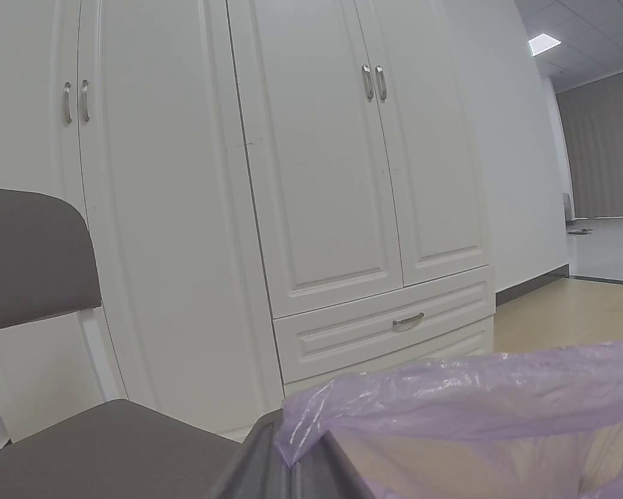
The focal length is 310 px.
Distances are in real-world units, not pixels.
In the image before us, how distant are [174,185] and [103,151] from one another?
19.2cm

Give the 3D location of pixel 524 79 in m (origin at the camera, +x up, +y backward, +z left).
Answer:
(1.269, -1.910, -1.611)

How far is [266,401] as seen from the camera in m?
0.768

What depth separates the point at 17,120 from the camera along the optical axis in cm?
52.9

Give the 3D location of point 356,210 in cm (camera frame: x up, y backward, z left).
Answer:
(10.4, -83.4, -12.0)

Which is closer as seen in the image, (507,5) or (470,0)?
(470,0)

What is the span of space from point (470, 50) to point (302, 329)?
2.064 metres

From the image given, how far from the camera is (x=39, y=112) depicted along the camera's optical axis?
54.9 cm

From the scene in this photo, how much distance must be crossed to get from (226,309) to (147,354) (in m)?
0.224

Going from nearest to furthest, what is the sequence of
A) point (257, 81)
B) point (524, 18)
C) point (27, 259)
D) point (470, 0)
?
1. point (27, 259)
2. point (257, 81)
3. point (470, 0)
4. point (524, 18)

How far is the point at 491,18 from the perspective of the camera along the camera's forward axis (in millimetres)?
1801

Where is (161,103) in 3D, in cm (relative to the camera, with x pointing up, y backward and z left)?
(35.5, -65.4, 35.6)

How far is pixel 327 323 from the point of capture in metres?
0.811

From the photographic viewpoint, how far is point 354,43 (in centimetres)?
81.9

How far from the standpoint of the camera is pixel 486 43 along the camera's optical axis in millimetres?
1767

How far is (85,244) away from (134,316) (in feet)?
0.917

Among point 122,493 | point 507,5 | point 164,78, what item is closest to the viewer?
point 122,493

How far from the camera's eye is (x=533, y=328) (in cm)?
139.6

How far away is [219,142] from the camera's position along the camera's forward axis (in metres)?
0.706

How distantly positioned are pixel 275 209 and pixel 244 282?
0.193m

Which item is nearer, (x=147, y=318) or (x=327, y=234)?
(x=147, y=318)

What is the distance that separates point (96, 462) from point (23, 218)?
1.179ft

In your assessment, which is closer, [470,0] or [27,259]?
[27,259]
